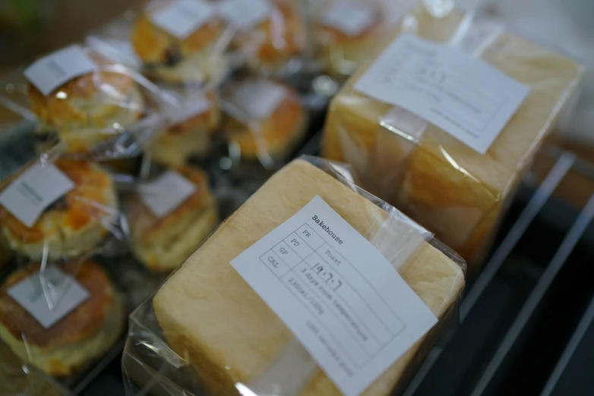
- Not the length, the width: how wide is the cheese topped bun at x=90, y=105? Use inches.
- approximately 2.3 inches
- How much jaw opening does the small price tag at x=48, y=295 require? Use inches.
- approximately 1.3 inches
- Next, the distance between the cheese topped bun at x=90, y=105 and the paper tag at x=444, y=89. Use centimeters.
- approximately 19.5 centimeters
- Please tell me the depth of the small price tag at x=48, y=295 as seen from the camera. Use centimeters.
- approximately 36.9 centimeters
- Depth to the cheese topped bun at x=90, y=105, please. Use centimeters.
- approximately 37.6 centimeters
